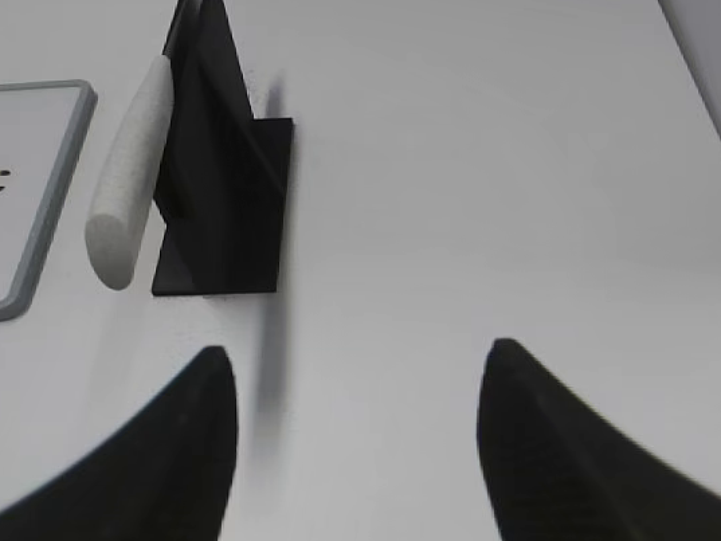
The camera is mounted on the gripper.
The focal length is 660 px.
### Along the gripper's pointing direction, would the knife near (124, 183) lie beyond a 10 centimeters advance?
yes

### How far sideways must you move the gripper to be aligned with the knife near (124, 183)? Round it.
About 9 centimeters left, I think.

